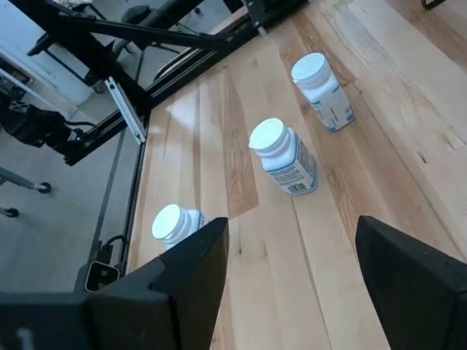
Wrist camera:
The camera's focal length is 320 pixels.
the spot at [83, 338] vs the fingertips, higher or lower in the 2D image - lower
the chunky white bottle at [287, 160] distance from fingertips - 0.211 m
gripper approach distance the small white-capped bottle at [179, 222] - 0.192 m
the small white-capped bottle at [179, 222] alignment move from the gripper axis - left 0.097 m, down 0.101 m
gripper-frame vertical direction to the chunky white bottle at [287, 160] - down
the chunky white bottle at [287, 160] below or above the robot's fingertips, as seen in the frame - above
